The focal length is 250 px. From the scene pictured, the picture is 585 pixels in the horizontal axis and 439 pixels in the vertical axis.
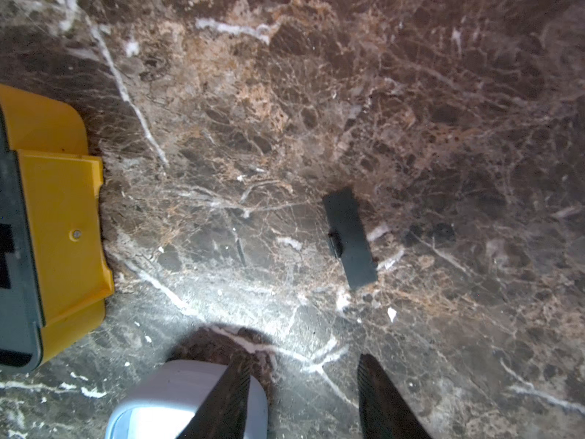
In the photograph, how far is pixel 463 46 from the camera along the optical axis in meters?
0.120

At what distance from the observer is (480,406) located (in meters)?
0.149

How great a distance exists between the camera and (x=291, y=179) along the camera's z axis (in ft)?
0.472

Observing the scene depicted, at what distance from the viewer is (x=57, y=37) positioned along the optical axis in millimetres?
152

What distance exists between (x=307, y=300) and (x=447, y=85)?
0.443 ft

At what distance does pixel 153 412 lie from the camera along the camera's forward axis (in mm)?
146

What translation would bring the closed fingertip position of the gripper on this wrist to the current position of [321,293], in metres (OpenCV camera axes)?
(0.014, -0.010, 0.059)

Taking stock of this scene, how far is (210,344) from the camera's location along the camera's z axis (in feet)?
0.562

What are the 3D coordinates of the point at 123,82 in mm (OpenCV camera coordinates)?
(-99, -75, 150)

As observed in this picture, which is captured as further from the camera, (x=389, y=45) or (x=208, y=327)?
(x=208, y=327)

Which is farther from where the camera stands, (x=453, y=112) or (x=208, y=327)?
(x=208, y=327)

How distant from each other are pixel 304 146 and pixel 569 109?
0.434 feet

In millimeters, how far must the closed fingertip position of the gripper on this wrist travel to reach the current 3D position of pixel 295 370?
83

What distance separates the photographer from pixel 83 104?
15.6 cm

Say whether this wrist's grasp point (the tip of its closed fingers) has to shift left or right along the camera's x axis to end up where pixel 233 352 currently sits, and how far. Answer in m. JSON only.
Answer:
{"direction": "left", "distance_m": 0.045}

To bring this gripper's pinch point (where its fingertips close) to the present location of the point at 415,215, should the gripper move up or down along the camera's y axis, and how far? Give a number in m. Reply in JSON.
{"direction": "up", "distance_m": 0.055}

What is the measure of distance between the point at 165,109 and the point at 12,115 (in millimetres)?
65

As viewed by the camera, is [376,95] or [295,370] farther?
[295,370]

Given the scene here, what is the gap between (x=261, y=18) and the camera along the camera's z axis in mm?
132

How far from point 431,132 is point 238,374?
137 millimetres

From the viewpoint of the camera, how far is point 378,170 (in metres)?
0.136

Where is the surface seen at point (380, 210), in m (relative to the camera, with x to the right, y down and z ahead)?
(0.050, -0.005, 0.139)

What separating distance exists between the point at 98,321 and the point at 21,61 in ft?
0.524

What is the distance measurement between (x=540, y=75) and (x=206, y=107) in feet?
0.566

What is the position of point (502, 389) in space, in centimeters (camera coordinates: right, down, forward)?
(13.0, 9.8, 14.5)
